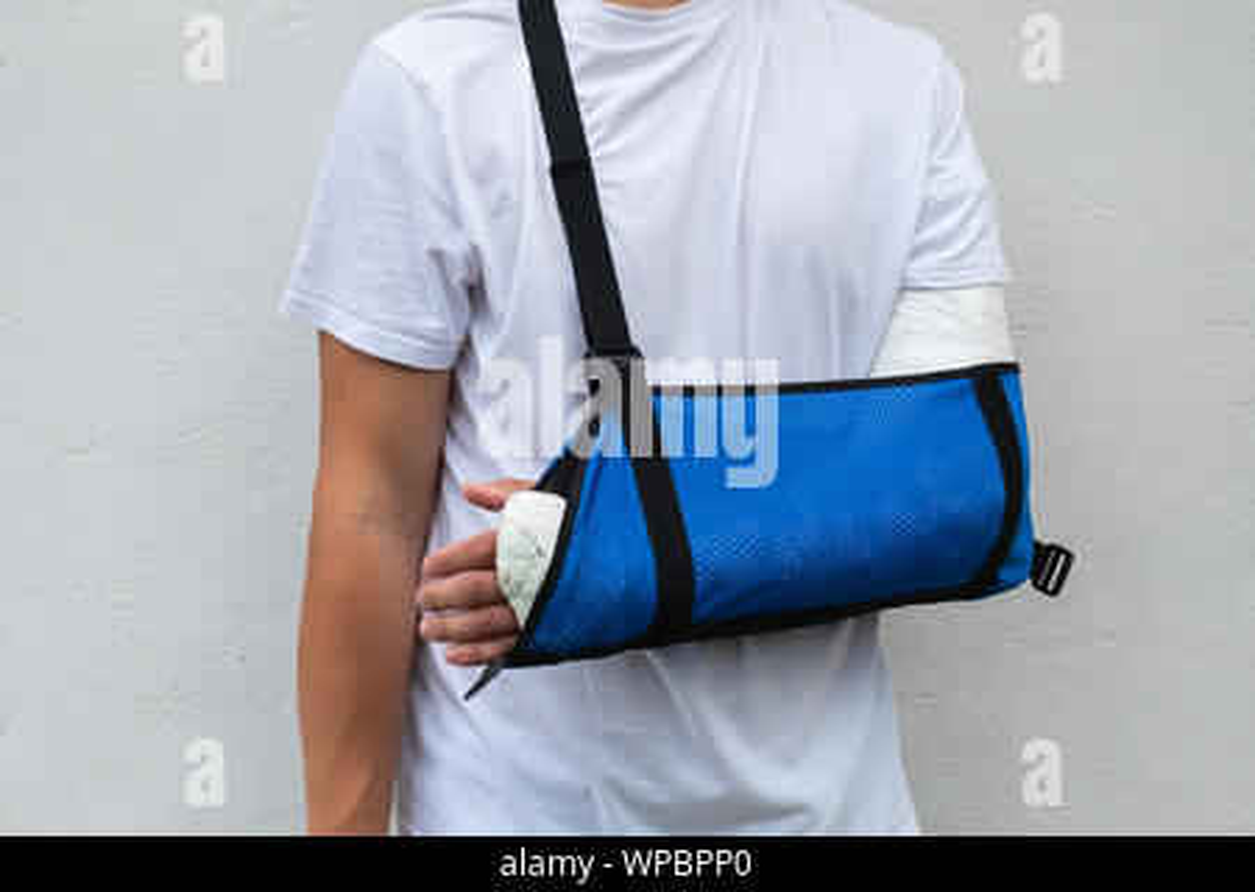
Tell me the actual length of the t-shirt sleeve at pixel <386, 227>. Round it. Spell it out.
Twenty-three centimetres.
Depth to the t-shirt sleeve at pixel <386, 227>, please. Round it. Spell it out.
One hundred forty-eight centimetres.
